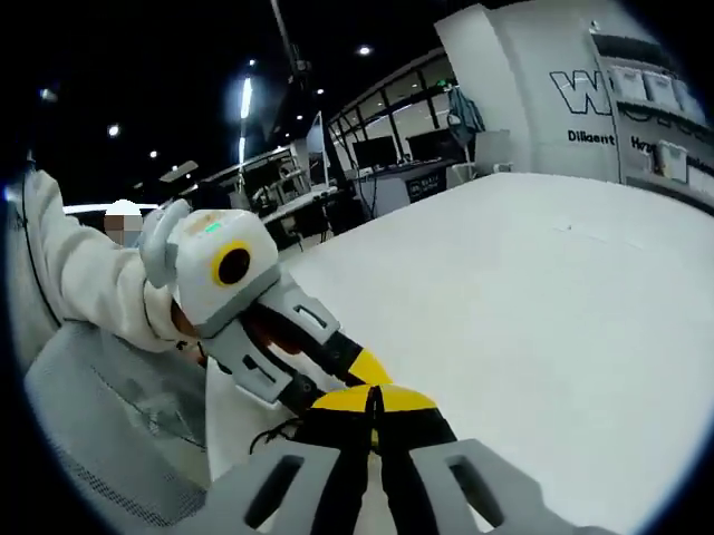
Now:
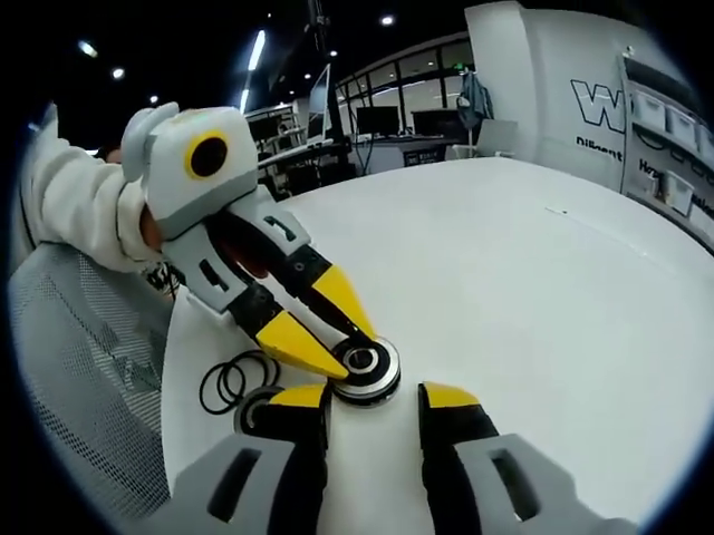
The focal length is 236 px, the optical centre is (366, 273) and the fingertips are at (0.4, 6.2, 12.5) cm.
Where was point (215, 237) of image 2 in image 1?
[249, 327]
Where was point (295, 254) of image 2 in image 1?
[329, 343]
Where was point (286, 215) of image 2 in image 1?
[313, 302]
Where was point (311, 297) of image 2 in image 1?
[348, 378]
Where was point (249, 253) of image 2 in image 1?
[281, 336]
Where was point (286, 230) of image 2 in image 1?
[316, 317]
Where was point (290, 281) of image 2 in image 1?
[326, 364]
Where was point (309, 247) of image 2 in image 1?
[340, 334]
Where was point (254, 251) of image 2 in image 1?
[287, 335]
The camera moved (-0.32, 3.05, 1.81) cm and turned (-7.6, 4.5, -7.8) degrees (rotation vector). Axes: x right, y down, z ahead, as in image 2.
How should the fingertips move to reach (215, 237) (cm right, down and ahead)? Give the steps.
Same point in image 1: (249, 327)
Lens distortion: too large to triangulate
Estimated depth ≈ 13.3 cm
Right of the camera ≈ -10.1 cm
Down from the camera ≈ -2.4 cm
From the fingertips = (right, down, depth) - fingertips = (-10.1, -2.4, 13.3) - (0.4, 6.2, 12.5) = (-10.5, -8.6, 0.8) cm
Would the fingertips close on that exact spot? no
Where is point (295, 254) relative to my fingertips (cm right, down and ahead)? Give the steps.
Same point in image 1: (329, 343)
Lens distortion: small
Without the rotation = (329, 343) rotated by (7.6, -4.5, 7.8) degrees = (304, 304)
Disparity in y = 304 - 254 = 50 px
Pixels from centre = 304 - 273 = 31 px
Depth = (focal length × move down - pixels from centre × move ahead) / disparity = (236 × 3.05 - 31 × 1.81) / 50 = (719.8 - 56.11) / 50 = 663.69 / 50 = 13.3 cm
Right of the camera ≈ -4.2 cm
Down from the camera ≈ -1.1 cm
From the fingertips = (right, down, depth) - fingertips = (-4.2, -1.1, 13.3) - (0.4, 6.2, 12.5) = (-4.6, -7.3, 0.8) cm
Would the fingertips close on that exact spot? no
